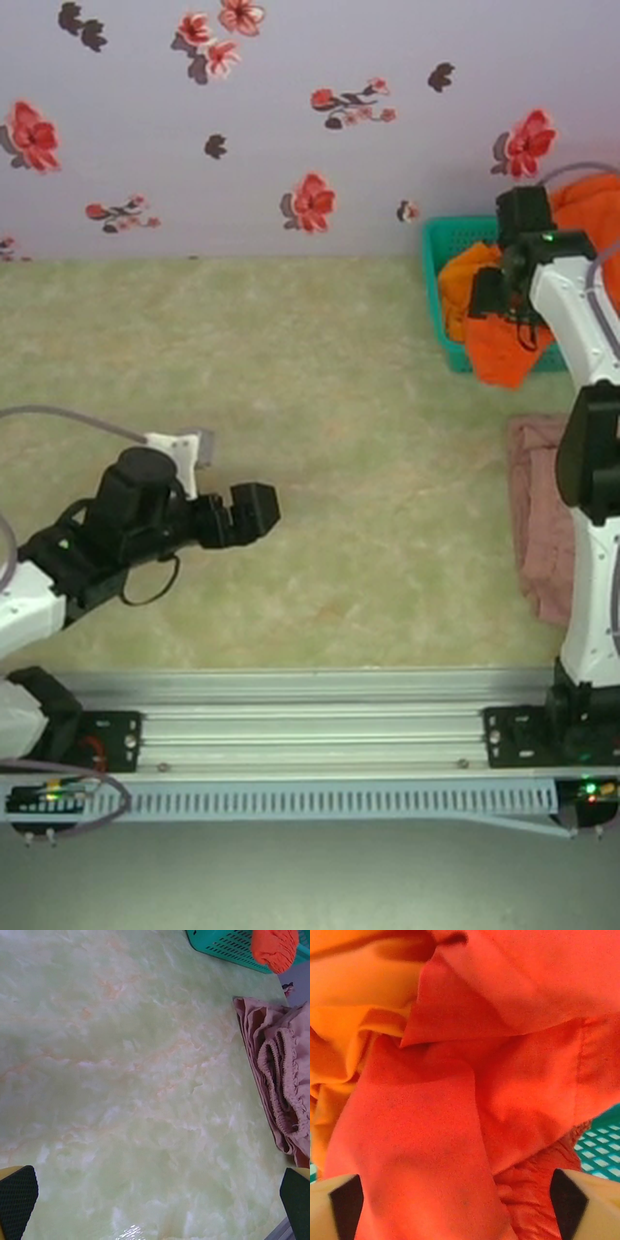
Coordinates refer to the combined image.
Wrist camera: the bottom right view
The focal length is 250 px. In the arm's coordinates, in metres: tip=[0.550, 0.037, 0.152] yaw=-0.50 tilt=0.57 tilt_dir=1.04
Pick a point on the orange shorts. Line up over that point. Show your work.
Orange shorts: at (457, 1092)
Spot straight below the gripper: (456, 1178)
Error right in the picture ≈ 0.002 m
Error up in the picture ≈ 0.038 m
Picture right, in the arm's axes = (cos(yaw), sin(yaw)) = (cos(-0.50), sin(-0.50)) = (0.878, -0.479)
Picture up, in the arm's axes = (-sin(yaw), cos(yaw)) = (0.479, 0.878)
Move = error right × picture right + error up × picture up = 0.002 × (0.878, -0.479) + 0.038 × (0.479, 0.878) = (0.020, 0.032) m
New position = tip + move = (0.550, 0.037) + (0.020, 0.032) = (0.570, 0.069) m
Distance to move = √(0.020² + 0.032²) = 0.038 m
Already lined up (within 0.02 m)? 0.038 ≥ 0.02, so no
